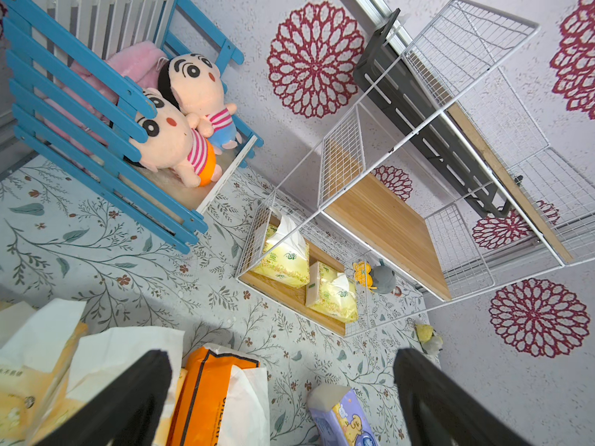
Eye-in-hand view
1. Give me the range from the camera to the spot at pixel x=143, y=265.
15.1 inches
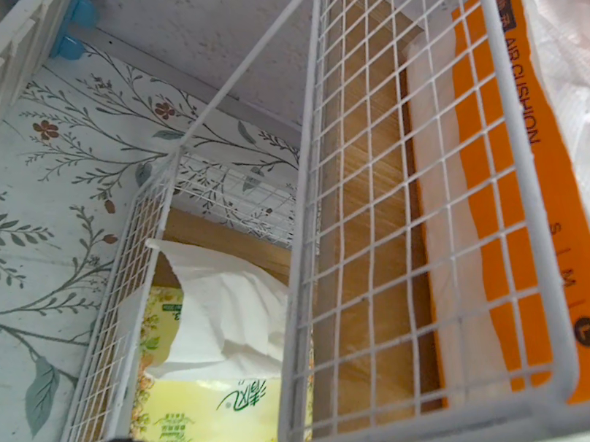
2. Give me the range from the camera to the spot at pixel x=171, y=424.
11.5 inches
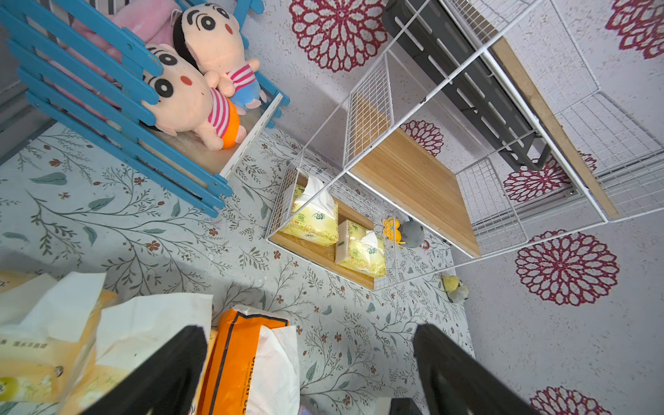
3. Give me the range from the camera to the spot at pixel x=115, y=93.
11.1 inches
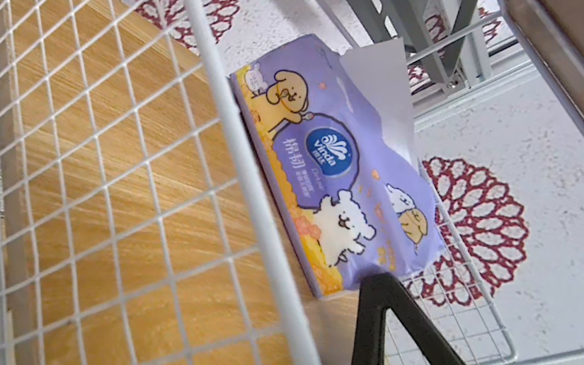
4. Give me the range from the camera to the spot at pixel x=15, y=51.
5.4 inches
